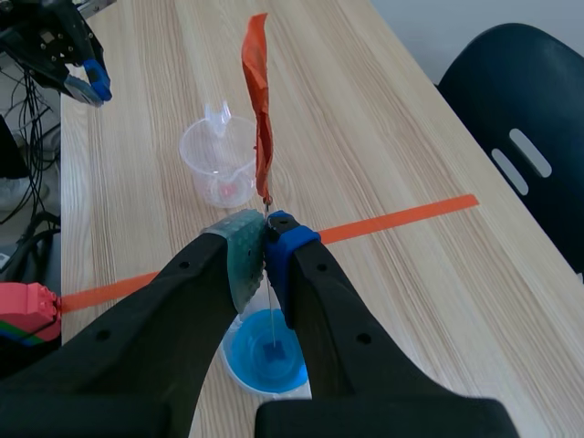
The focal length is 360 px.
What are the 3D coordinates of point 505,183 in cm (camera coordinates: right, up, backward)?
(30.4, 4.9, -51.9)

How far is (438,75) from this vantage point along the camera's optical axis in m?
1.108

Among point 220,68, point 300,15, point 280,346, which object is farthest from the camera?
point 300,15

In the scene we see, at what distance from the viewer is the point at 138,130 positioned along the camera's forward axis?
1.745ft

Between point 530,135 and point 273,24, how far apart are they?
1.715 ft

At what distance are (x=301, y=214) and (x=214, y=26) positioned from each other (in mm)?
453

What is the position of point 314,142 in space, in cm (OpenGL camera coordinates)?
(2.5, 11.2, -54.1)

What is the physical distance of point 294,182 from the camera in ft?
1.642

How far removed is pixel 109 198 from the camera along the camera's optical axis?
0.468 m

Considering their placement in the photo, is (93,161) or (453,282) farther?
(93,161)

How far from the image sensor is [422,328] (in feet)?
1.324

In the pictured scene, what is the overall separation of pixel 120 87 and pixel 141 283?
352 millimetres

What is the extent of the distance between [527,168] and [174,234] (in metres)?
0.622

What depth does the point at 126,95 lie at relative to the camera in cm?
57.0

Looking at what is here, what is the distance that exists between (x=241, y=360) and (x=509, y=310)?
12.45 inches

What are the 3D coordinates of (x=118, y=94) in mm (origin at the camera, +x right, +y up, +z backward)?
(-289, 198, -570)

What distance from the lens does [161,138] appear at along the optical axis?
527 millimetres

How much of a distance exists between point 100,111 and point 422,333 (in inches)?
21.78

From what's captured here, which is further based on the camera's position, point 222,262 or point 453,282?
point 453,282

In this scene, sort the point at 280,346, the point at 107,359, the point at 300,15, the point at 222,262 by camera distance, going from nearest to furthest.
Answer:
the point at 107,359 → the point at 222,262 → the point at 280,346 → the point at 300,15

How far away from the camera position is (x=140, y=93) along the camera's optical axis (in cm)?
57.3

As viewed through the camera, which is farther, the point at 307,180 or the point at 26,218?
the point at 26,218

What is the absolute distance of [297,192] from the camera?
491 mm
